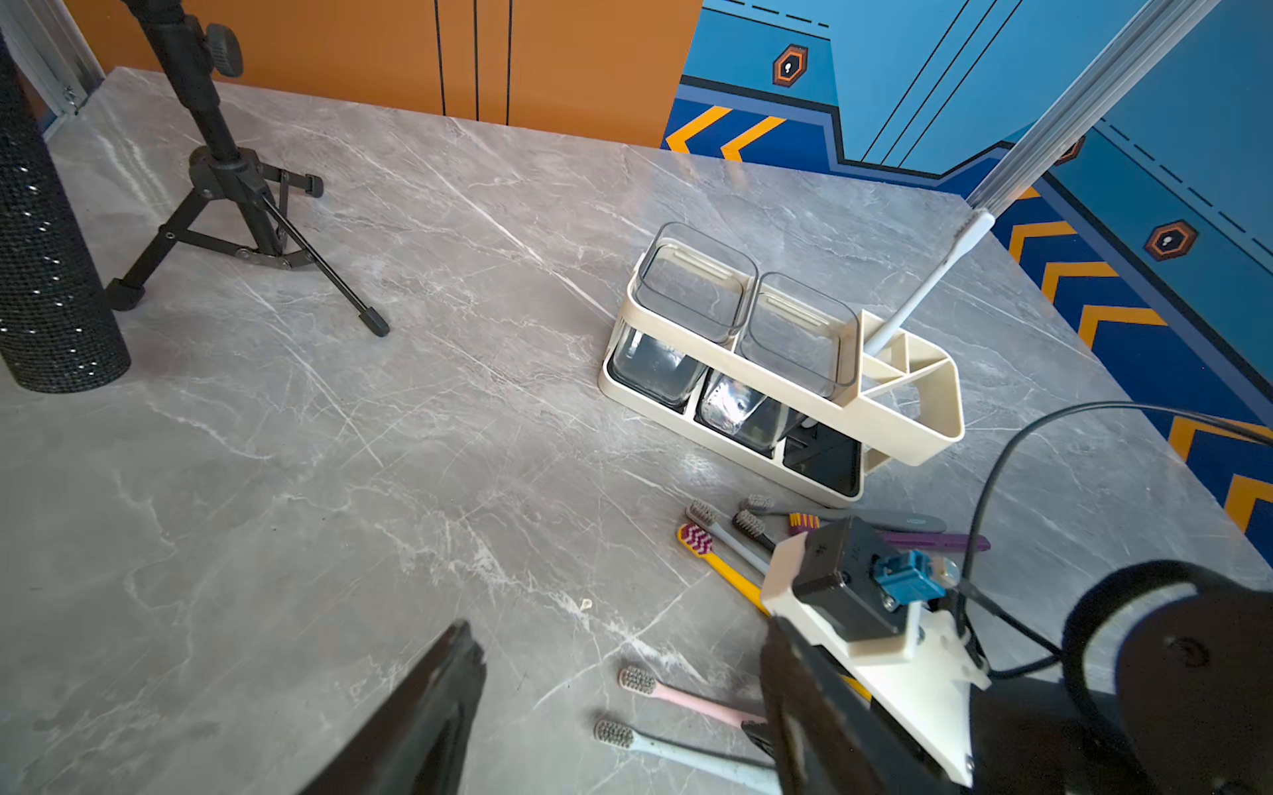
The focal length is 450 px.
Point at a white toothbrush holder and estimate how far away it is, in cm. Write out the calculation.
Position in the image: (896, 426)
Edge pixels: (622, 299), (937, 453)
Apparent size = √((937 - 622)² + (453 - 299)²) = 351 px
Real size ≈ 21.9 cm
Depth = focal length × real size / apparent size = 450 × 21.9 / 351 = 28.1 cm
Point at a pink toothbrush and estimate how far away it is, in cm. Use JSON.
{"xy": [688, 699], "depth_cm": 26.4}
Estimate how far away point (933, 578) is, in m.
0.150
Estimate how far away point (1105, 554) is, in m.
0.407
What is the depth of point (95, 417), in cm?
26.9
